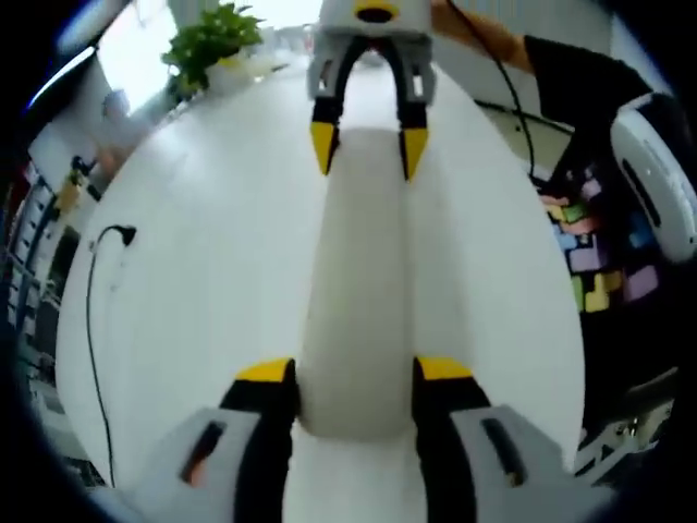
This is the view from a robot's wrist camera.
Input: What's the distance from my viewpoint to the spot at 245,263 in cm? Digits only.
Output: 19.5
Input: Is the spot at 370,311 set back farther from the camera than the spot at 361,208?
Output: No.
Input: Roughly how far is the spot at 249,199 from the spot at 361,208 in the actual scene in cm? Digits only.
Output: 15.6
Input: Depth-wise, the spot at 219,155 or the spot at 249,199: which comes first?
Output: spot at 249,199
